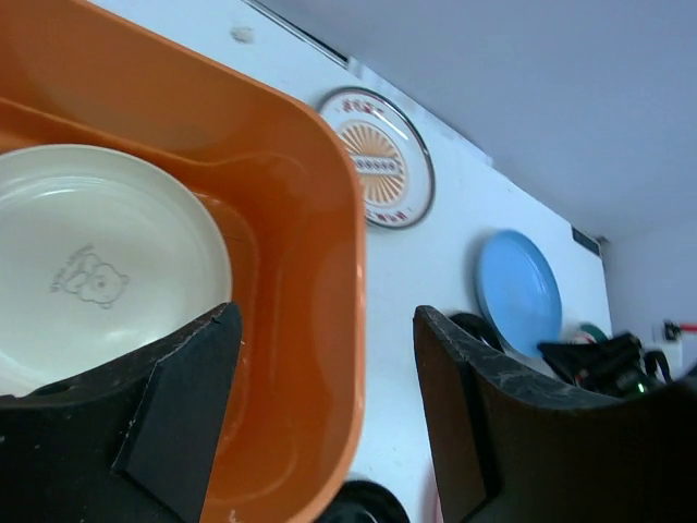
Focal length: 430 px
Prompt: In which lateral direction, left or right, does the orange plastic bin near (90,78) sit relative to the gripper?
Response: Left

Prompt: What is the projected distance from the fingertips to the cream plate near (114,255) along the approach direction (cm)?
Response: 12.6 centimeters

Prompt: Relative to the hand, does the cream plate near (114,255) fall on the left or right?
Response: Left

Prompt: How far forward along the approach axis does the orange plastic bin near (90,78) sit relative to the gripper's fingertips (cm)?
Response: 18.3 centimeters

